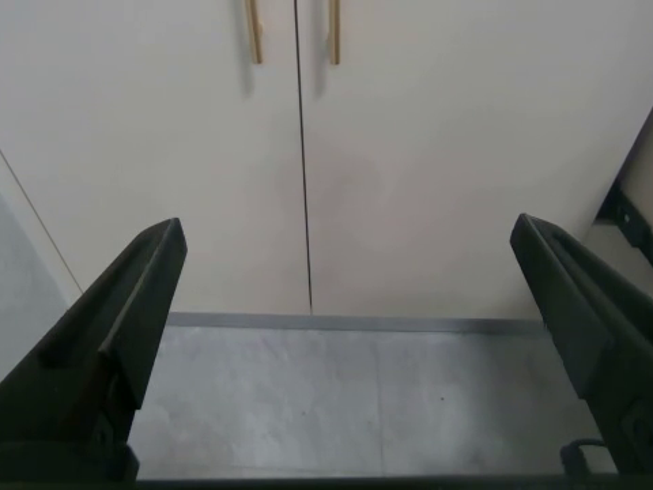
Is the cabinet doors located at 293,150 or is the point at 203,19 the farther one from the camera?

The cabinet doors located at 293,150 is the more distant one.

distance from camera to the point at 134,217?

The camera is 64.4 cm from the point at 134,217.

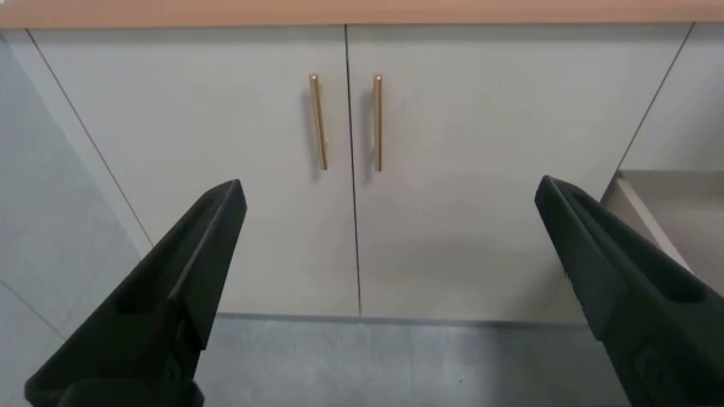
Is the point at 36,189 or is the point at 536,301 the farther one from the camera?

The point at 536,301 is the more distant one.

distance from camera to the double cabinet doors located at 346,204?

The camera is 67.9 cm from the double cabinet doors located at 346,204.

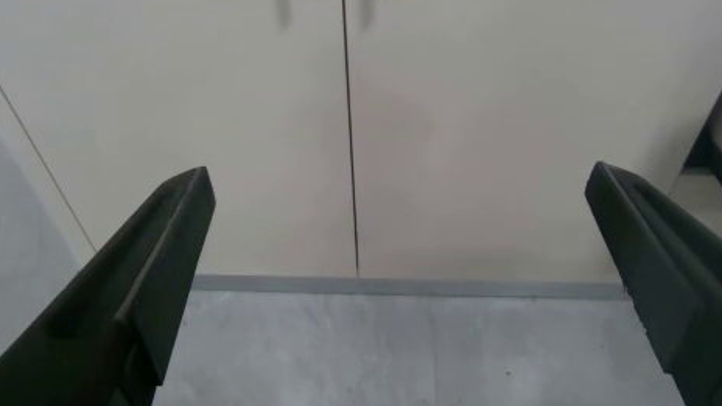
Is the point at 0,241 or is the point at 213,394 the farther one from the camera?

The point at 213,394 is the more distant one.

distance from camera to the cabinet doors located at 494,73?

The camera is 54.4 cm from the cabinet doors located at 494,73.

